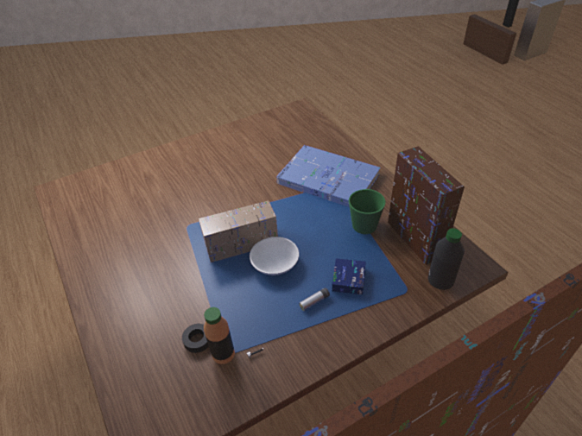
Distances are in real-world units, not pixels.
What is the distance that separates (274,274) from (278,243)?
0.101 meters

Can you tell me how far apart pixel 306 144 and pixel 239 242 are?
0.483 meters

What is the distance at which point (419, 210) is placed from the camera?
3.491ft

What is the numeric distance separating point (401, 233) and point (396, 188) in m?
0.121

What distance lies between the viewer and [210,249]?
1119 millimetres

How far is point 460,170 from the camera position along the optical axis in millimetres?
2451

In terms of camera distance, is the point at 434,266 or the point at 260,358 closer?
the point at 260,358

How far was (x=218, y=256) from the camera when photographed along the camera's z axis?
3.751ft

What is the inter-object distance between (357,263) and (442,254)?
7.72 inches

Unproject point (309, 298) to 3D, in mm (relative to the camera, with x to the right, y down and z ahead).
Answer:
(41, 176, 1035)

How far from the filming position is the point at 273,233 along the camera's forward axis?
1.154 metres

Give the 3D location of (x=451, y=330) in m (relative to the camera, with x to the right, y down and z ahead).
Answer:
(0.607, 0.425, 1.772)

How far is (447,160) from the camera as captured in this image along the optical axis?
251.7cm

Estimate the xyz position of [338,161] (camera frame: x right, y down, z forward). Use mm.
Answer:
(136, -165, 1377)

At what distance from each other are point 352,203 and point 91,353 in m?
0.679

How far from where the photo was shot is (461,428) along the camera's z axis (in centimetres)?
87.4

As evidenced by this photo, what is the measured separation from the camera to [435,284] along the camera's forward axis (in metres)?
1.060

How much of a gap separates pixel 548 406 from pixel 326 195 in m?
1.062

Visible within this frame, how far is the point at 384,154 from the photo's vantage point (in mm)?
2571
